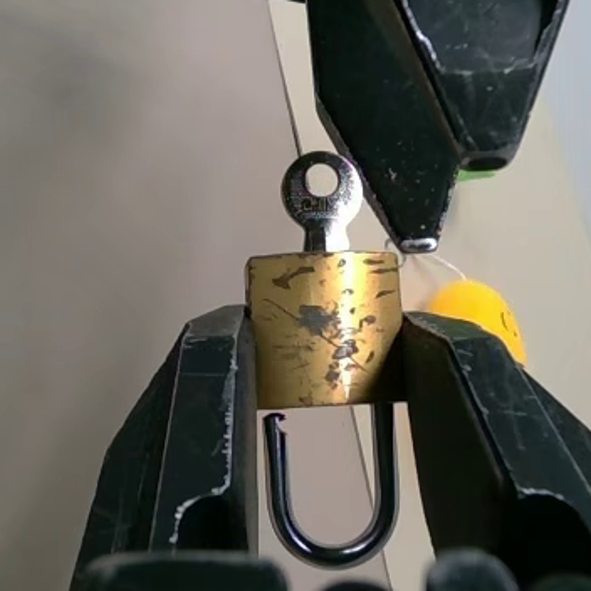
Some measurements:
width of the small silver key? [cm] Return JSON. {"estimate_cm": 1.3}
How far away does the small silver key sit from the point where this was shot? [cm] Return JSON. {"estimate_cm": 10.8}
